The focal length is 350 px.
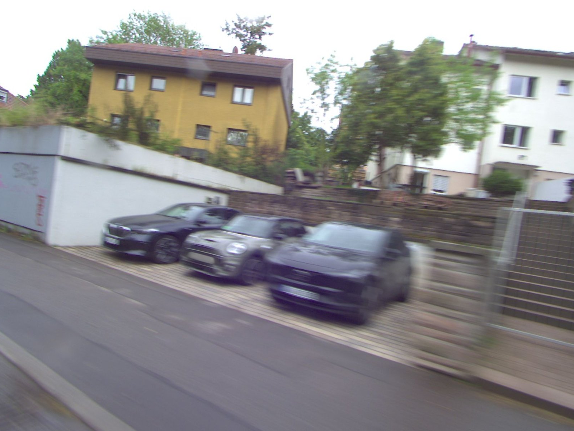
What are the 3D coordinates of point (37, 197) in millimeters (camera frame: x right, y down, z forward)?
(-6699, -457, 9195)

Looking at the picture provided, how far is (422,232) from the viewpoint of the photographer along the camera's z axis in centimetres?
995

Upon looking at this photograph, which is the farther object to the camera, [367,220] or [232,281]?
[367,220]

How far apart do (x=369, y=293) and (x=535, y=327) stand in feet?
9.85

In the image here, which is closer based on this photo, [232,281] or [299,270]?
[299,270]

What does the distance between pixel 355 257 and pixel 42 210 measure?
27.0 ft

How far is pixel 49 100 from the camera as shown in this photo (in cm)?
970

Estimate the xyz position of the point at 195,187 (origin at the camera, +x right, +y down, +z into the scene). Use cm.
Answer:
(-324, -95, 1237)

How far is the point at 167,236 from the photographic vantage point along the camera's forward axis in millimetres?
8279

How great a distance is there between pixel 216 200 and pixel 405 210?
22.1ft

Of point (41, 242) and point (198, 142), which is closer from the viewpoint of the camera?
point (41, 242)

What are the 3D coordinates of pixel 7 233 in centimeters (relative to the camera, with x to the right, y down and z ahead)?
(-799, 49, 972)

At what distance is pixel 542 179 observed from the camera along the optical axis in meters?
21.3

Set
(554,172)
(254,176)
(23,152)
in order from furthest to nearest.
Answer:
(554,172) > (254,176) > (23,152)

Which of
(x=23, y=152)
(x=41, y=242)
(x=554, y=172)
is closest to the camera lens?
(x=41, y=242)

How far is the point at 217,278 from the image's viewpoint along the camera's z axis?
7.52 meters

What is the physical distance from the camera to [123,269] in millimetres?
7073

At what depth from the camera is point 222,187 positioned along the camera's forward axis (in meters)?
13.9

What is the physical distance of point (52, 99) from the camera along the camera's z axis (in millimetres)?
9738

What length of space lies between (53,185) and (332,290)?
7727 mm

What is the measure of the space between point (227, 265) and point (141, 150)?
5730 mm

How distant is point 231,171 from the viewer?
47.3ft

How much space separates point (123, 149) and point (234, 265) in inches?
224
